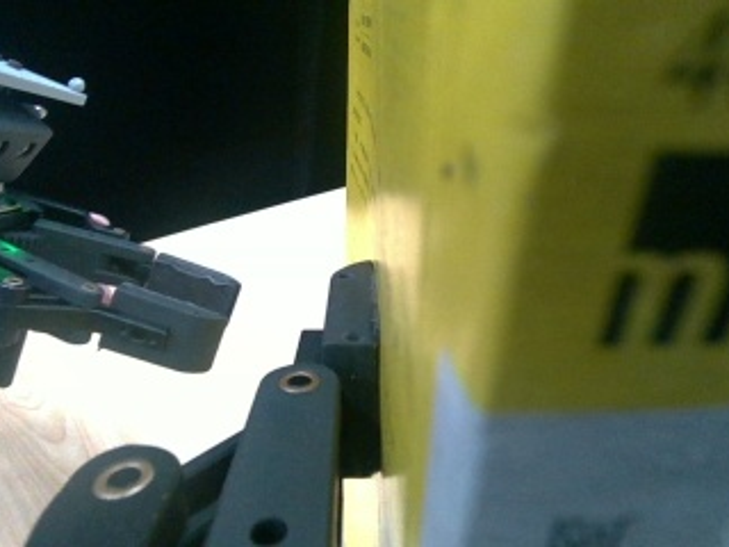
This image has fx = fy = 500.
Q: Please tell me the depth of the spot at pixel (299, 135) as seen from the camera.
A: 158.9 cm or so.
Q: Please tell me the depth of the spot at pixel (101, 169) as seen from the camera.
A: 116.1 cm or so.
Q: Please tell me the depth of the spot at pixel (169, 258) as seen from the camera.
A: 22.3 cm or so.
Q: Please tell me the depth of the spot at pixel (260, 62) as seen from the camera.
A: 138.8 cm or so.
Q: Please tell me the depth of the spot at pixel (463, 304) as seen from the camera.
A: 3.8 cm or so.
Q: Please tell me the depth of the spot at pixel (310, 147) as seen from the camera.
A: 164.0 cm or so.
